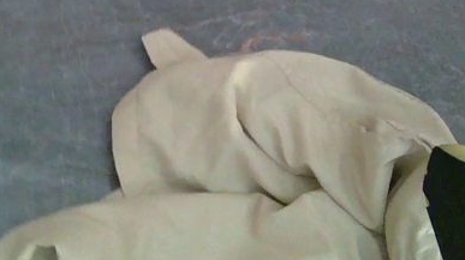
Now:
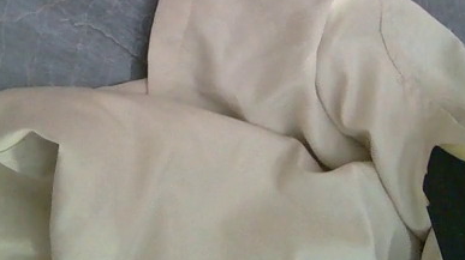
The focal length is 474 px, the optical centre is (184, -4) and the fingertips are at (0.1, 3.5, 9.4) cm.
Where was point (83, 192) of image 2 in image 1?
out of view
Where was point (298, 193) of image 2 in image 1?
[269, 233]
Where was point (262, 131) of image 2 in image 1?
[226, 195]
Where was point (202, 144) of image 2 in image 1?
[174, 218]
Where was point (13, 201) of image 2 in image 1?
out of view
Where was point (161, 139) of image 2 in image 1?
[137, 222]
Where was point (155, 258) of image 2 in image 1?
out of view
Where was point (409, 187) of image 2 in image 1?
[356, 196]
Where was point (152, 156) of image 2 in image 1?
[132, 236]
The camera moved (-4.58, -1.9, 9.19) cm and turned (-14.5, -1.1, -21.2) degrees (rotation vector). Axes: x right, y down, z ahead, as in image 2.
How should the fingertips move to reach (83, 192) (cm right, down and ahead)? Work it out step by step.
In image 1: out of view, so can't triangulate
Depth by eye ~ 17.9 cm
Right of the camera = (x - centre x) * depth / focal length = (83 - 184) * 17.9 / 474 = -3.8 cm
Down from the camera = (y - centre y) * depth / focal length = (192 - (-4)) * 17.9 / 474 = 7.4 cm
Offset = (right, down, depth) - fingertips = (-3.8, 7.4, 17.9) - (0.1, 3.5, 9.4) = (-3.9, 3.9, 8.5) cm
Between the fingers? no
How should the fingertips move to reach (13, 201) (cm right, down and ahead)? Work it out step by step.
In image 1: out of view, so can't triangulate
Depth by eye ~ 19.5 cm
Right of the camera ~ -7.1 cm
Down from the camera ~ 8.6 cm
Offset = (right, down, depth) - fingertips = (-7.1, 8.6, 19.5) - (0.1, 3.5, 9.4) = (-7.2, 5.1, 10.1) cm
Between the fingers? no
